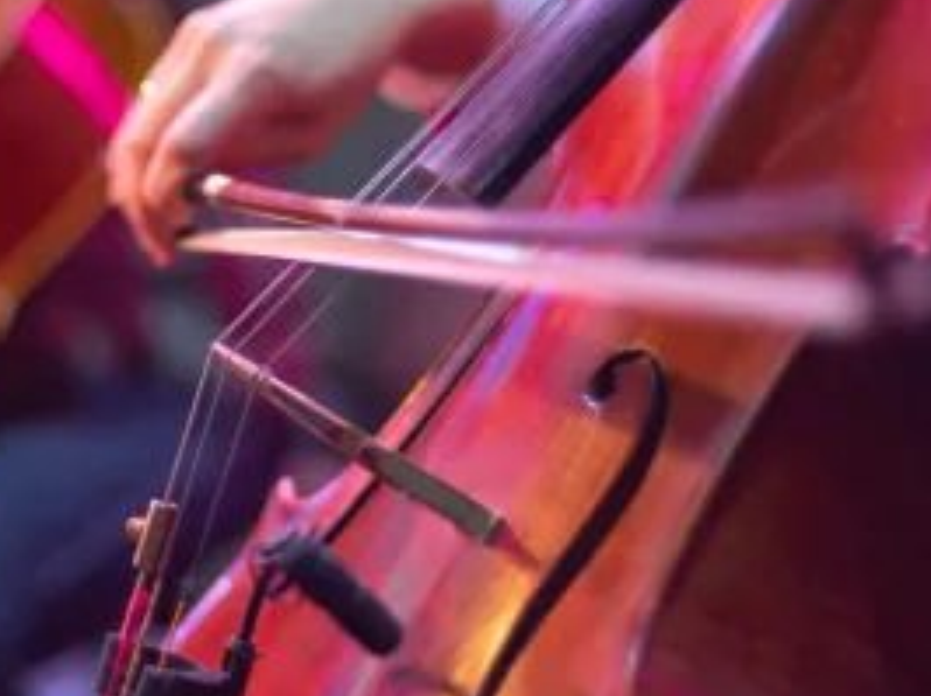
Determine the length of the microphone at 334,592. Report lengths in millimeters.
48 mm.

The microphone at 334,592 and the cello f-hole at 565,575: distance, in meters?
0.071 m.

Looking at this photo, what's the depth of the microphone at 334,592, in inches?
38.4 in.

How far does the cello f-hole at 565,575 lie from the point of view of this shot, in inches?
38.7 in.

